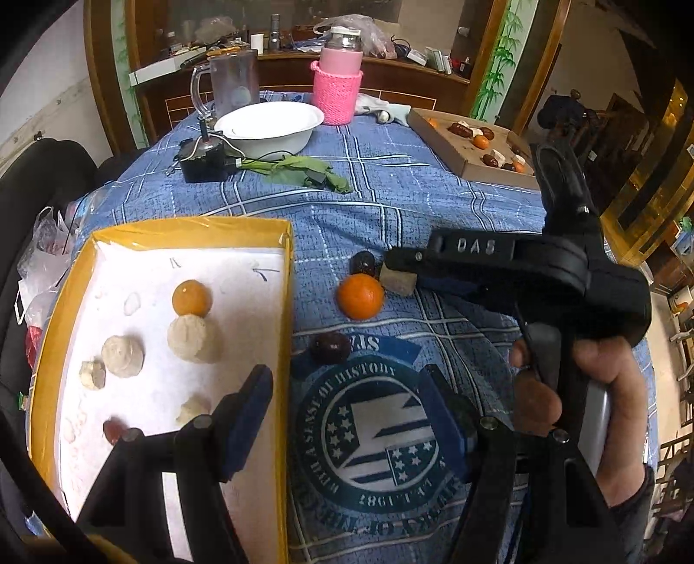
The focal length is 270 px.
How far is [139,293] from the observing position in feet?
0.645

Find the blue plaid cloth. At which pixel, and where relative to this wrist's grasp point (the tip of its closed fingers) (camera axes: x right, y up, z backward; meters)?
[391,195], offset (0.054, 0.154, -0.161)

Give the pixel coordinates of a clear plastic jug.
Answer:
(234, 83)

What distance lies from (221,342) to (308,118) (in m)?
0.324

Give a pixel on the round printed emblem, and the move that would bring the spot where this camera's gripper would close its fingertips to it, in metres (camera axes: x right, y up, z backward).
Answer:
[369, 434], offset (0.017, -0.059, -0.037)

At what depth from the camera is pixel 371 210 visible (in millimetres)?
236

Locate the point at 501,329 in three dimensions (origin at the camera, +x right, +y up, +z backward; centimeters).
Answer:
(14.3, -2.9, -21.2)

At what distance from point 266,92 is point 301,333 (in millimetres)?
562

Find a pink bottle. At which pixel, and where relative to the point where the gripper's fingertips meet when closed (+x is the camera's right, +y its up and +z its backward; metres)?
(338, 93), offset (-0.009, 0.363, -0.206)

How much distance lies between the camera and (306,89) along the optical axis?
63.1 centimetres

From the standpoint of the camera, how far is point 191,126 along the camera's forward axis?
1.162ft

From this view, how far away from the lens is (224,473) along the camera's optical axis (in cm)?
6.1

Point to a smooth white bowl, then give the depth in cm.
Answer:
(269, 126), 32.6 cm

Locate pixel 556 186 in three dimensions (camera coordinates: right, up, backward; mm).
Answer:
(112, 60, -99)

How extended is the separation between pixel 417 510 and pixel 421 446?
50mm

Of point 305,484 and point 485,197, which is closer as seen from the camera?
point 305,484

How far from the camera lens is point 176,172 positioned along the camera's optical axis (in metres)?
0.281

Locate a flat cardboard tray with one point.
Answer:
(477,169)

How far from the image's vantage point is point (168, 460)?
0.198ft

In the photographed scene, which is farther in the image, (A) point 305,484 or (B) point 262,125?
(B) point 262,125

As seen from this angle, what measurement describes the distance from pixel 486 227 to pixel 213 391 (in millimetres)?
342

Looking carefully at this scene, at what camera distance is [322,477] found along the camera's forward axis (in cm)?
14.8
